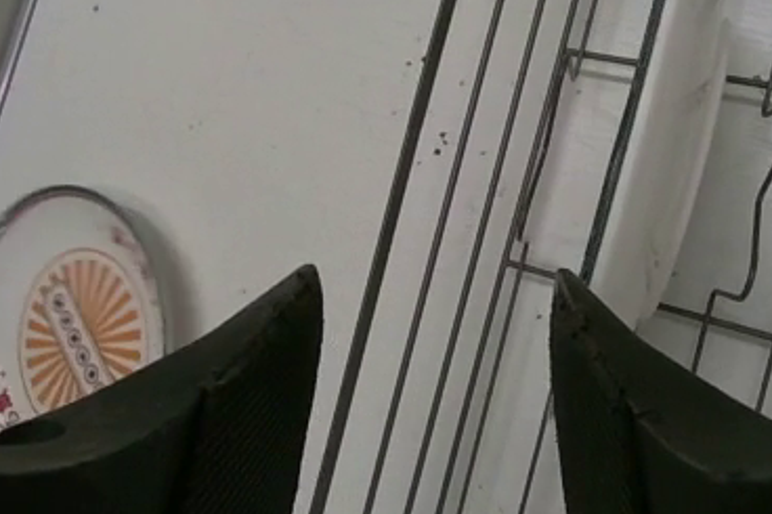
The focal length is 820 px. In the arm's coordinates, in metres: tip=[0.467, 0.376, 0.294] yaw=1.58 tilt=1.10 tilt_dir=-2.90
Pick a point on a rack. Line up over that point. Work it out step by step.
Rack: at (489, 206)
Going straight down, the gripper lands at: (682, 319)
Offset right in the picture ≈ -0.099 m
Offset up in the picture ≈ 0.060 m
Picture right, in the arm's axes = (cos(yaw), sin(yaw)) = (cos(1.58), sin(1.58)) = (-0.009, 1.000)
Picture up, in the arm's axes = (-sin(yaw), cos(yaw)) = (-1.000, -0.009)
Move = offset right · picture right + offset up · picture up = -0.099 · (-0.009, 1.000) + 0.060 · (-1.000, -0.009) = (-0.059, -0.100) m
New position = tip + move = (0.467, 0.376) + (-0.059, -0.100) = (0.408, 0.276) m
Length of the move = √((-0.059)² + (-0.100)²) = 0.116 m
Lined up before the move (within 0.02 m)? 0.116 ≥ 0.02, so no
